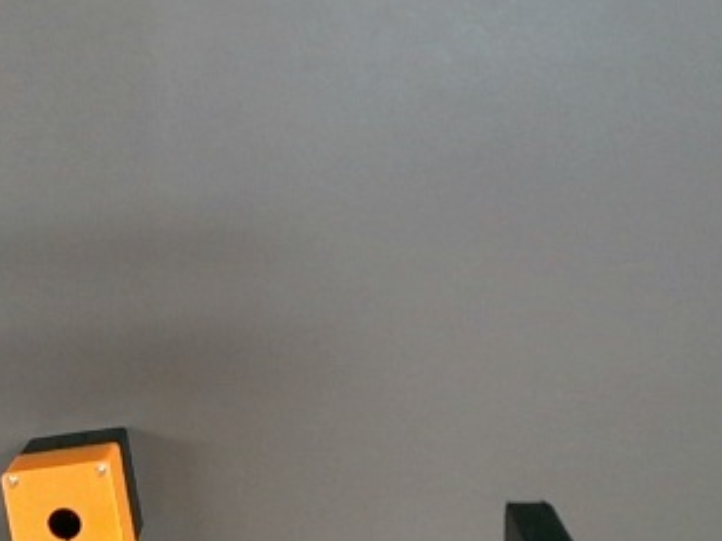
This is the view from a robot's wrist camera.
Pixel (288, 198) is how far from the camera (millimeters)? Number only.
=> 618
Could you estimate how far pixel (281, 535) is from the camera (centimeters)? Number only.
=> 66.2
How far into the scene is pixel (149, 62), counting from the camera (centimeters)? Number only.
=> 59.5
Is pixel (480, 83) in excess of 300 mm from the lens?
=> Yes
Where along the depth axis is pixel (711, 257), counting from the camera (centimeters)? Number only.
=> 64.1
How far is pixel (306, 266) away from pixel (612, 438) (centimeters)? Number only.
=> 24.6
